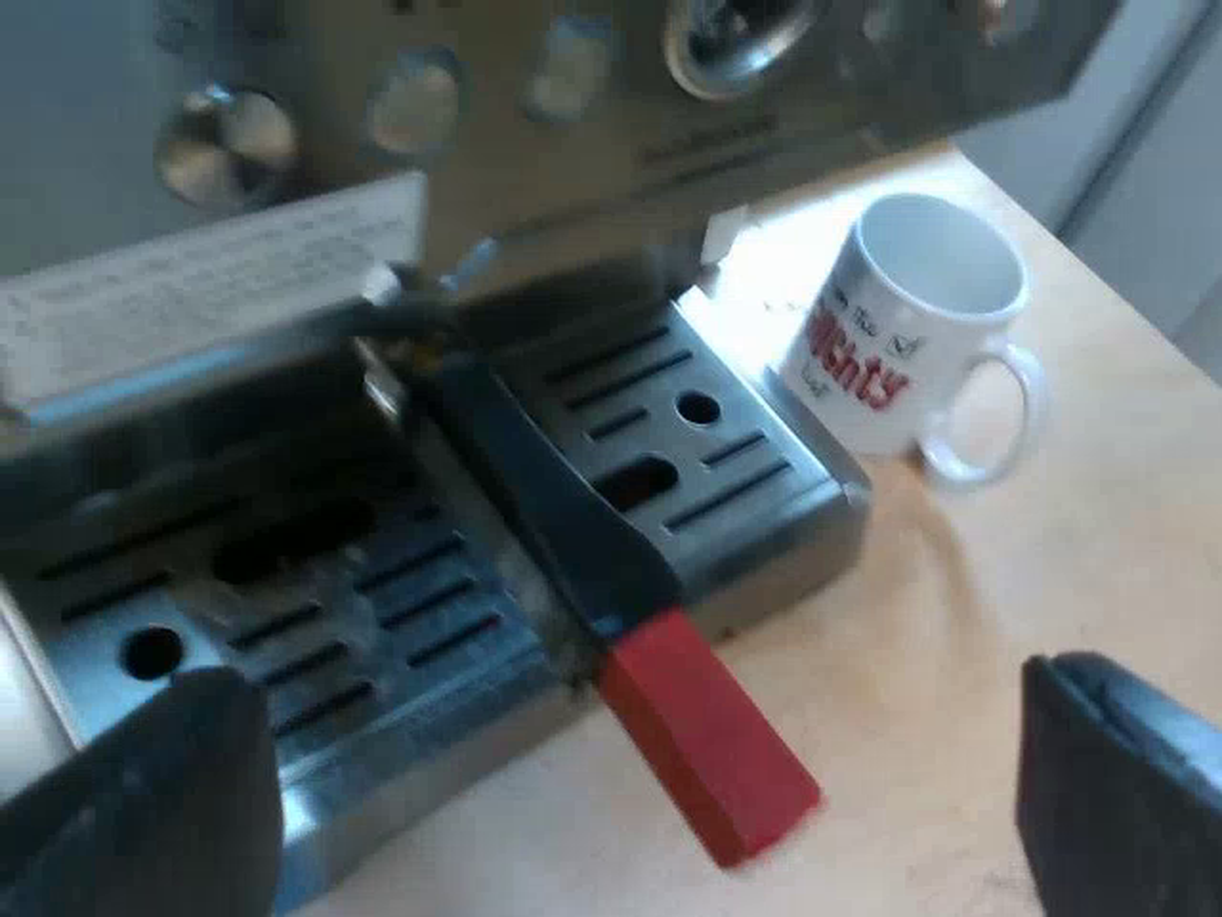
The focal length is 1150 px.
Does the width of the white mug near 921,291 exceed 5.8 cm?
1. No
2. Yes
2.
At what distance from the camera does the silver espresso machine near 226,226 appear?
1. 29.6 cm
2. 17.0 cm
2.
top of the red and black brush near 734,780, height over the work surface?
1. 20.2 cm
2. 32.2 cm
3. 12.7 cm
1.
